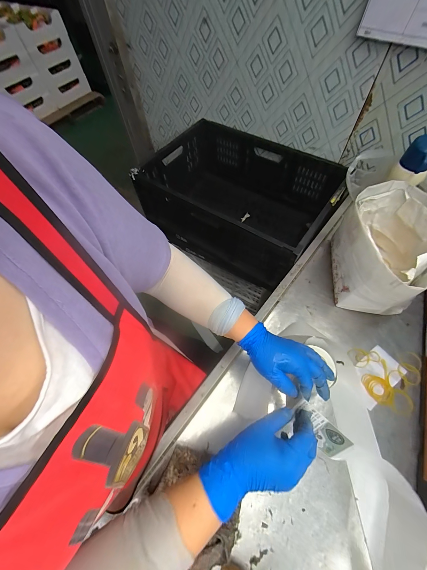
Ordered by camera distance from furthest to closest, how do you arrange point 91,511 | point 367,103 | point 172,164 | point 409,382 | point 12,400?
1. point 172,164
2. point 367,103
3. point 409,382
4. point 91,511
5. point 12,400

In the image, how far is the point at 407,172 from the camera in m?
0.568

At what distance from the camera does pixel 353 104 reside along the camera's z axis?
642 mm

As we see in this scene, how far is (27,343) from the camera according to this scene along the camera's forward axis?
6.54 inches

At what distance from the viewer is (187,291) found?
384 mm

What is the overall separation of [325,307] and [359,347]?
0.361 ft

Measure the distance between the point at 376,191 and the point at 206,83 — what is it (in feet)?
2.244

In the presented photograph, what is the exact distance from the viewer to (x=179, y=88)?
2.865 feet

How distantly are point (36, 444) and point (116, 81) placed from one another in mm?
1252

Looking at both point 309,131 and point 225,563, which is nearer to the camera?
point 225,563

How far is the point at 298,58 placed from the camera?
623 mm

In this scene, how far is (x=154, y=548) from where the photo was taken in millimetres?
231

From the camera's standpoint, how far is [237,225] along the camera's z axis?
24.60 inches

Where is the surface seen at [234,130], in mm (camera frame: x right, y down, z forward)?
(79, -572, 863)

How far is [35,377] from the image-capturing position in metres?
0.174

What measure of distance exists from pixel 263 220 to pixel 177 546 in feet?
2.887

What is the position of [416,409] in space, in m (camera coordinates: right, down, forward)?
(0.389, 0.237, 0.447)

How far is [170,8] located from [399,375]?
1154 millimetres

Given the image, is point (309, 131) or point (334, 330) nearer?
point (334, 330)

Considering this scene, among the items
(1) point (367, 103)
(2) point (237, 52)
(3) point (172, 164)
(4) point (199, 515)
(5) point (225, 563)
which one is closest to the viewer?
(4) point (199, 515)

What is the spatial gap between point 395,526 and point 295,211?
86.0 cm

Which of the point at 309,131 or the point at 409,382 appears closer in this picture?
the point at 409,382

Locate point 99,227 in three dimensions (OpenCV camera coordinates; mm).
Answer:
(-110, -55, 223)
